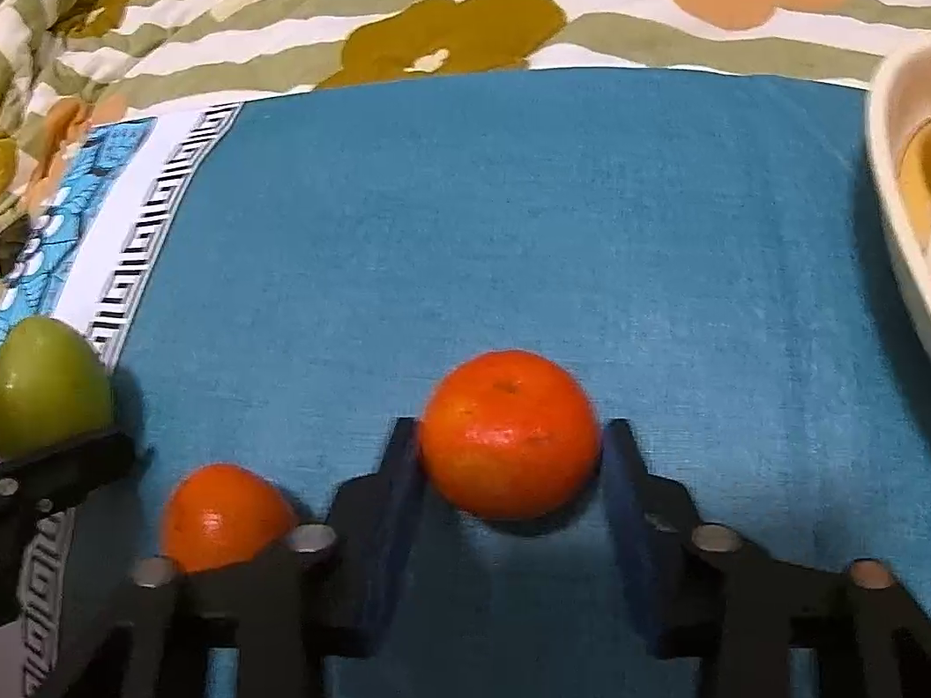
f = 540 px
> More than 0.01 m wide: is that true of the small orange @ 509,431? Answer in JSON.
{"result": true}
